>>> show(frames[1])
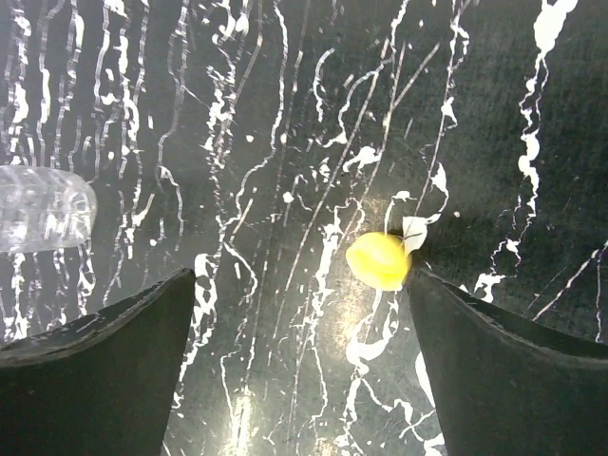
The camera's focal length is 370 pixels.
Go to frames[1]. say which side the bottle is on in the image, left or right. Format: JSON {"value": "left"}
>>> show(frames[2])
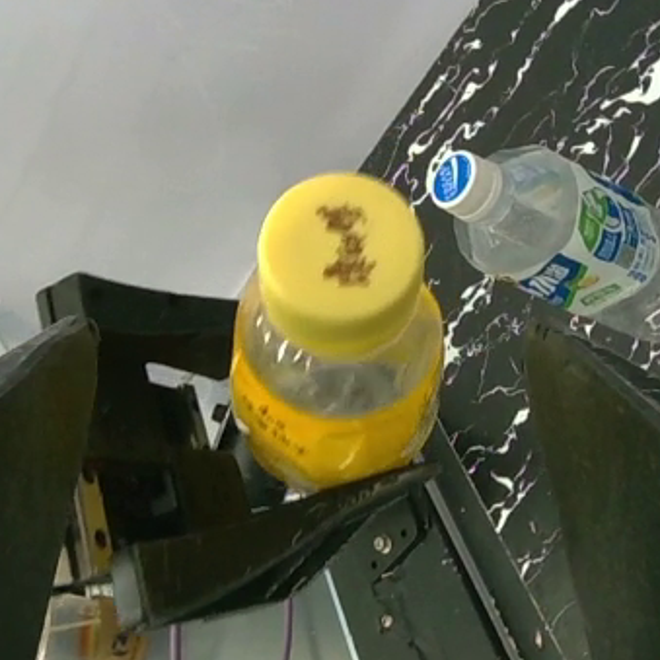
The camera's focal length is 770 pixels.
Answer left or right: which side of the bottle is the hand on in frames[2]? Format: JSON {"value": "left"}
